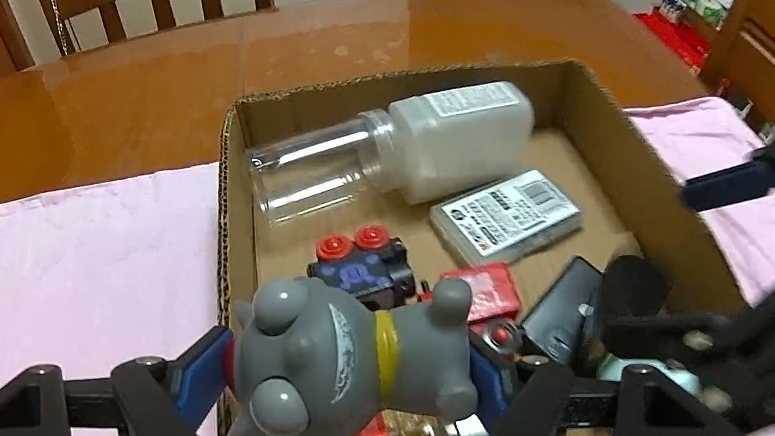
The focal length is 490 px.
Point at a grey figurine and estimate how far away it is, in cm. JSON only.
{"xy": [318, 364], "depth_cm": 11.6}
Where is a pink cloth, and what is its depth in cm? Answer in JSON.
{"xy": [92, 278], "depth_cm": 30.5}
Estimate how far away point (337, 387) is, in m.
0.12
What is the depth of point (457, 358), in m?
0.12
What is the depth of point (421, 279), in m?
0.28
